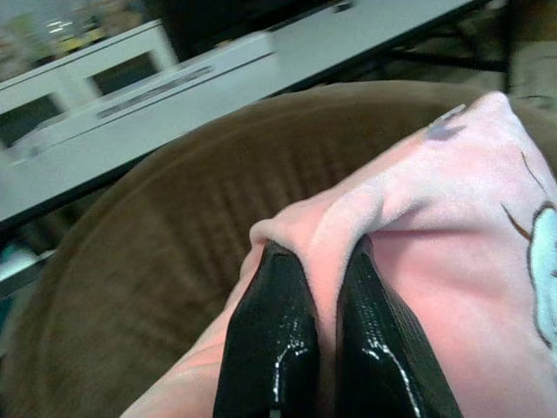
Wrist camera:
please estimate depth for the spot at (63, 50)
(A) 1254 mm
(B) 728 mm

(A) 1254 mm

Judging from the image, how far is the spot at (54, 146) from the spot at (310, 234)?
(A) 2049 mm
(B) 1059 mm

(B) 1059 mm

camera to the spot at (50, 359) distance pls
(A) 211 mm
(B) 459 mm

(B) 459 mm

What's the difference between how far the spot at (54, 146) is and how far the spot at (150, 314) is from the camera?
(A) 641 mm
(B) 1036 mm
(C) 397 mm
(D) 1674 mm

(C) 397 mm

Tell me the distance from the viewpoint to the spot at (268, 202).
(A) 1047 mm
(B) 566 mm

(B) 566 mm

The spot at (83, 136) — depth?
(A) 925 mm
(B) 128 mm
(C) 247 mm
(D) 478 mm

(A) 925 mm

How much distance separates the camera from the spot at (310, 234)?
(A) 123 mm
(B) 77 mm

(B) 77 mm

